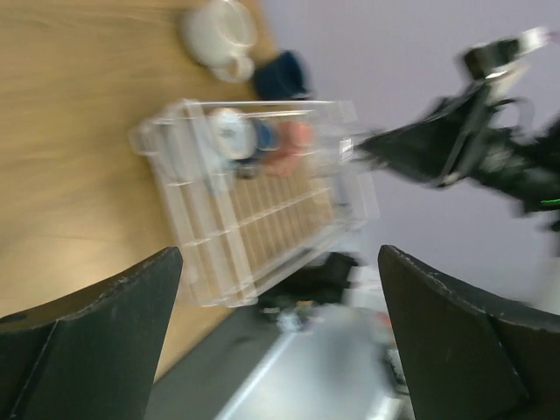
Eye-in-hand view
(1) What's farther from the viewpoint: the spot at (505, 152) or the cream-white mug at pixel (218, 31)? Reply in plain English.
Solution: The cream-white mug at pixel (218, 31).
(2) What is the direct line distance between the spot at (277, 65) and the cream-white mug at pixel (218, 31)? Reply in plain English.
Solution: Close to 0.143 meters.
(3) At what distance from the camera does the spot at (135, 238) appear? Reply in plain English.
Solution: Looks like 0.451 meters.
(4) how far is the spot at (135, 238) from the spot at (81, 404) in real life
Reply in plain English.
Solution: Approximately 0.402 meters.
(5) Estimate the real-world distance between the spot at (544, 317) and the spot at (505, 152). Reply in plain English.
Solution: Estimated: 0.311 meters.
(6) What's the range from the camera to the spot at (162, 98)? Reply in plain English.
Solution: Its depth is about 0.516 meters.
